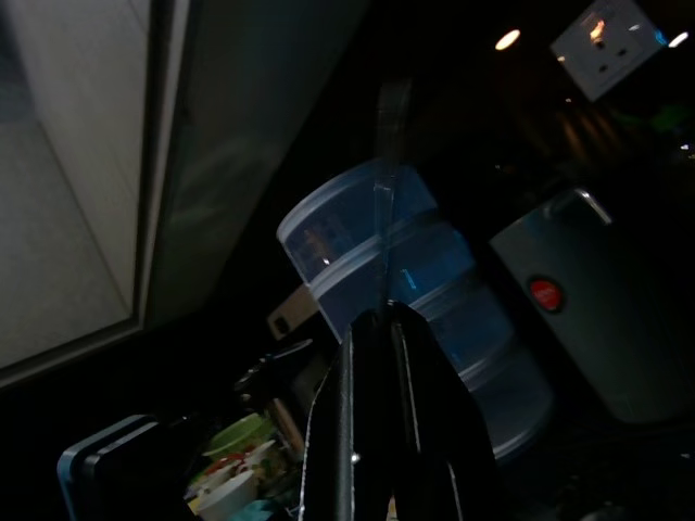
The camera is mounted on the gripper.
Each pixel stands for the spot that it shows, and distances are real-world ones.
Now find how far point (653,415) is from point (143,433). Roughly is fine.
Answer: 0.46 m.
Checking: how far is point (620,417) from my camera right now? Roughly is fine.
Answer: 0.46 m.
between point (436,300) and point (406,343) which is further from camera
Answer: Point (436,300).
Estimate the true distance between point (406,343) and point (311,53). Roughly is fine.
Answer: 0.61 m.
